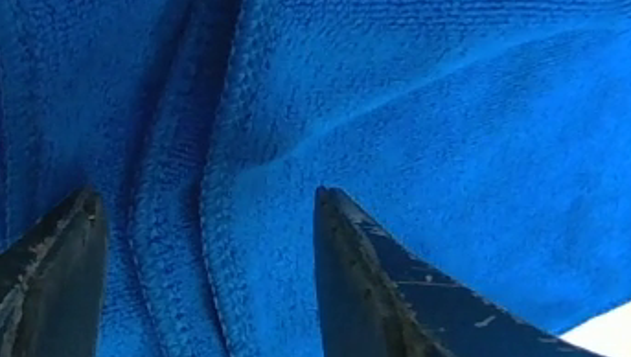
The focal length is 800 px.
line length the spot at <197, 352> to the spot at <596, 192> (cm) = 13.6
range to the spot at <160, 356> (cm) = 16.7
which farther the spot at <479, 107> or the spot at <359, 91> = spot at <479, 107>
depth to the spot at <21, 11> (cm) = 11.2
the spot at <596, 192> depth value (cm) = 24.7
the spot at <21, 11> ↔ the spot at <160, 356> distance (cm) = 8.4
